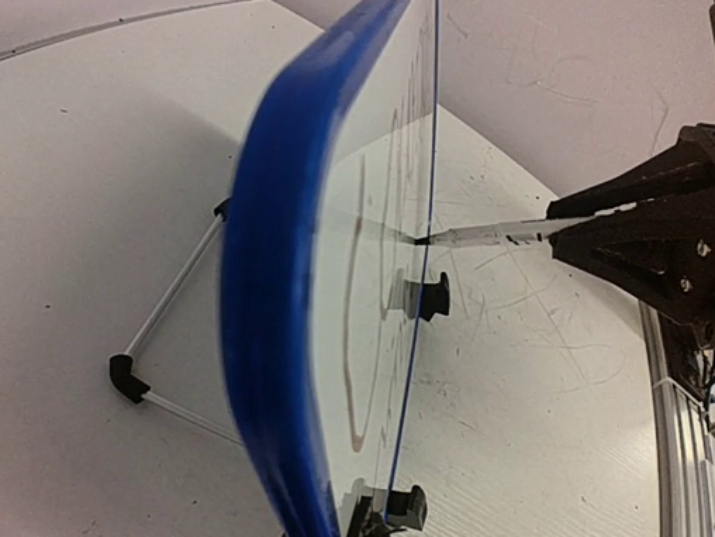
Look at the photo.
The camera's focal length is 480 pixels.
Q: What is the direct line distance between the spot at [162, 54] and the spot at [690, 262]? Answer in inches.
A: 18.5 inches
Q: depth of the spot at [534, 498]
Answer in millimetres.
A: 282 millimetres
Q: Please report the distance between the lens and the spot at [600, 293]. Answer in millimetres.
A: 529 millimetres
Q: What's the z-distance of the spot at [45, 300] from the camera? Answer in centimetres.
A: 21.3 centimetres
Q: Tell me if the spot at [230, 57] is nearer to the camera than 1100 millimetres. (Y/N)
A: Y
